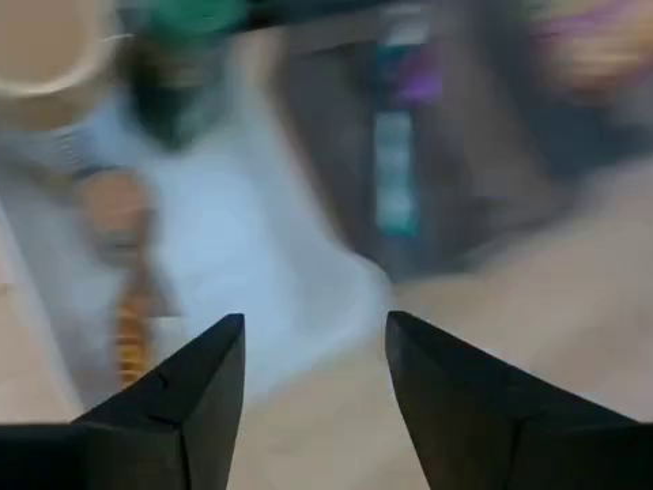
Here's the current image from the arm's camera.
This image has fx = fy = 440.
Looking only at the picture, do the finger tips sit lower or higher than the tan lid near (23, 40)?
lower
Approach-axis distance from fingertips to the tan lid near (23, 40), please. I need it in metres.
0.067
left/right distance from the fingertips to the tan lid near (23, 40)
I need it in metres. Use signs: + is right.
-0.094
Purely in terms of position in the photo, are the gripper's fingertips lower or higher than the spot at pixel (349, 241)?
lower
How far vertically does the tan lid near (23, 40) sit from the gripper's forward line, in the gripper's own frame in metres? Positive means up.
0.072
